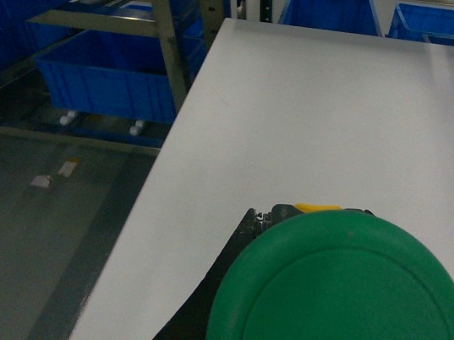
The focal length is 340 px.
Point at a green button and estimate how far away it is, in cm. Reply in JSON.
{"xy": [338, 281], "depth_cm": 6.7}
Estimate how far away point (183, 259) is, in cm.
28.9
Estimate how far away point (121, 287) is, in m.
0.273
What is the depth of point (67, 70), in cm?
99.3
